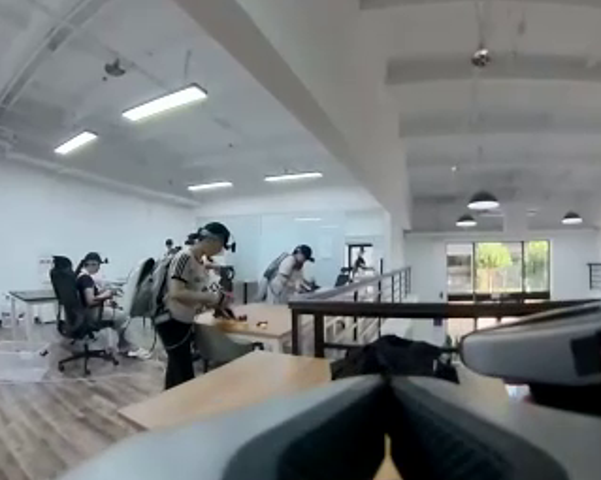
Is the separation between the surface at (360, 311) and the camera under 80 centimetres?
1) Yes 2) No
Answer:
2
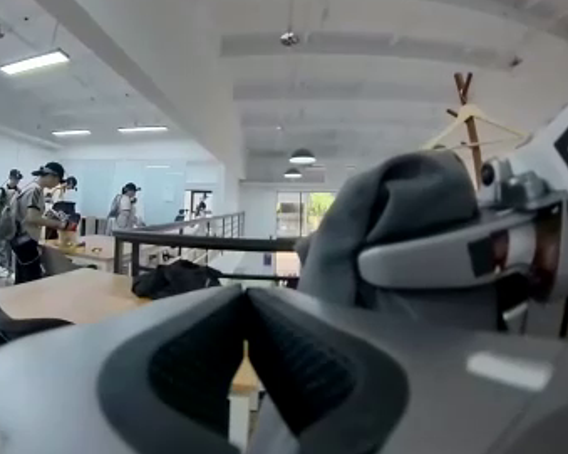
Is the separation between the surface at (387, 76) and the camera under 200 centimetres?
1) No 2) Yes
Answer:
1
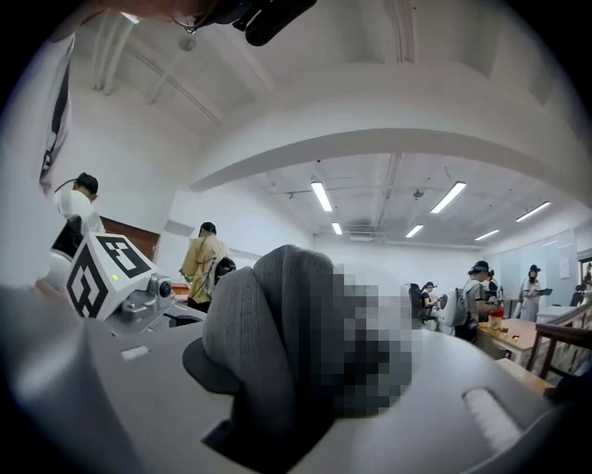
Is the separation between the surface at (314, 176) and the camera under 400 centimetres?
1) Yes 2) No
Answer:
1
